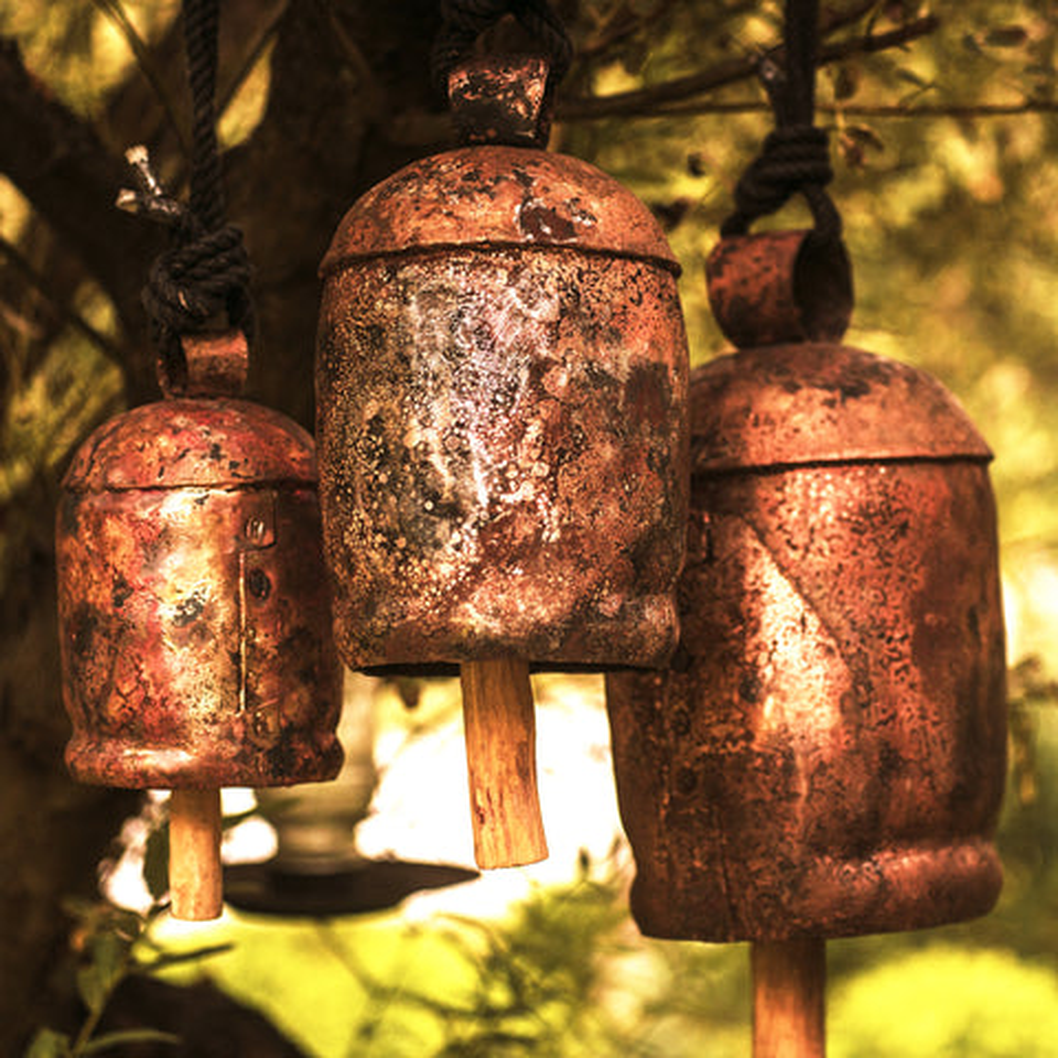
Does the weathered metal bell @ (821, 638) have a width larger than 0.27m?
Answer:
Nope
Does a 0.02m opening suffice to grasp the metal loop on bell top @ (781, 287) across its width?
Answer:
Nope
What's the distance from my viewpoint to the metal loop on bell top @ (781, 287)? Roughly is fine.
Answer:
0.78m
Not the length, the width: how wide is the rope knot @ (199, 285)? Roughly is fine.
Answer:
0.03m
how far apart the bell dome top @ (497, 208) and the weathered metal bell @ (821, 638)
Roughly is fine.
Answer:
0.16m
